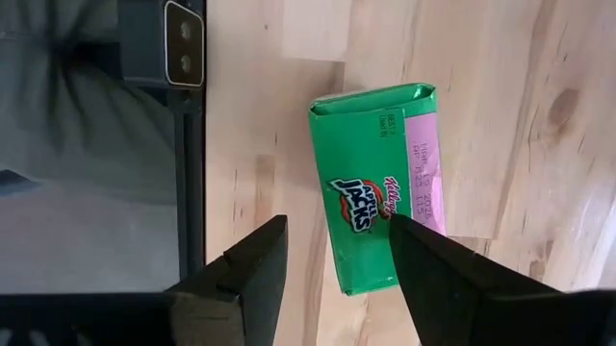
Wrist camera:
What's the 3D distance point (35, 311) to point (375, 182)?
9.0 centimeters
What's the length of the vector from point (361, 234) to point (424, 39)?
15.7 centimeters
Give the depth of point (226, 223) relative to the camera.
24.2 centimeters
How far away does point (424, 39) sit from the point where this was shot?
20.7 centimeters
camera to point (43, 210) longer than camera to point (375, 182)? Yes or no?
Yes
From where this photo was taken, how far away is point (277, 212)?
23.9 centimeters
